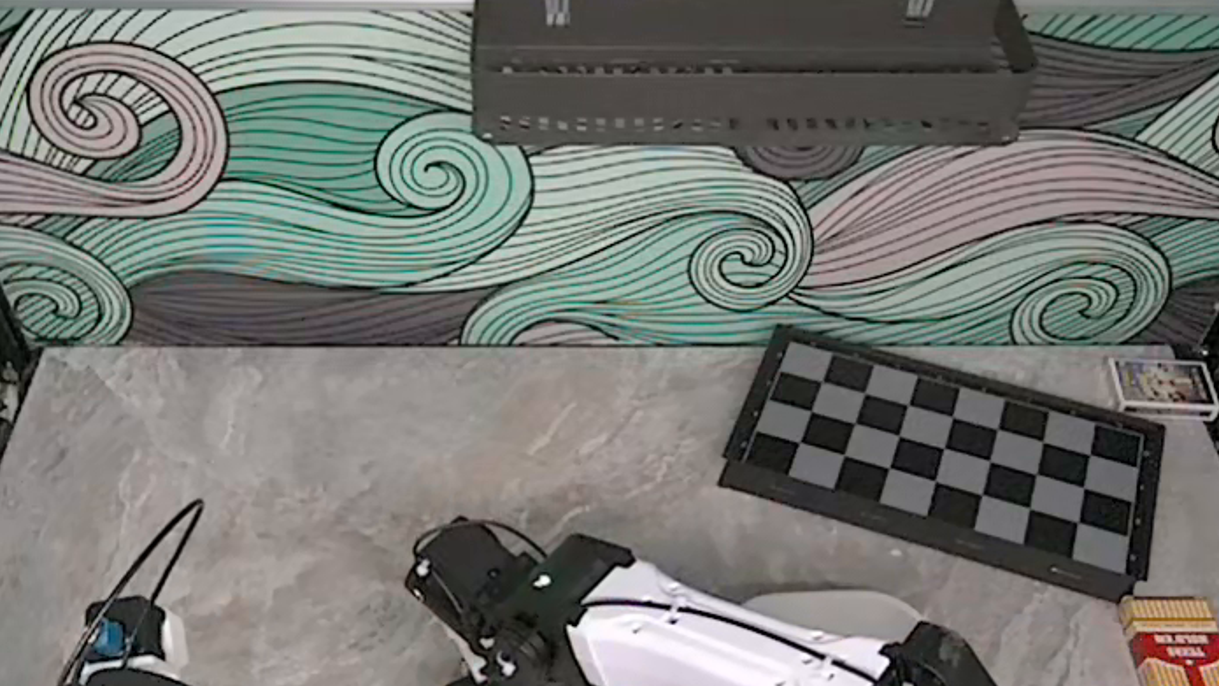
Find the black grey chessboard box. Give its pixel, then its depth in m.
(872, 437), 1.120 m
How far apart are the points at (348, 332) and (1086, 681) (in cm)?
73.5
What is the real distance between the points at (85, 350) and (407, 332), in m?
0.323
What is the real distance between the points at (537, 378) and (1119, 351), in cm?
57.5
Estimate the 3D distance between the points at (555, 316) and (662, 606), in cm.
61.4
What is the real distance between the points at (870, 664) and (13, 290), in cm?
95.0
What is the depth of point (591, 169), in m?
1.124
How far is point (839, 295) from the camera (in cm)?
123.0
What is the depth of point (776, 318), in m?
1.234
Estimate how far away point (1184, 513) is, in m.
1.123
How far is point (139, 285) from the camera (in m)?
1.219
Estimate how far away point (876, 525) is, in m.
1.079
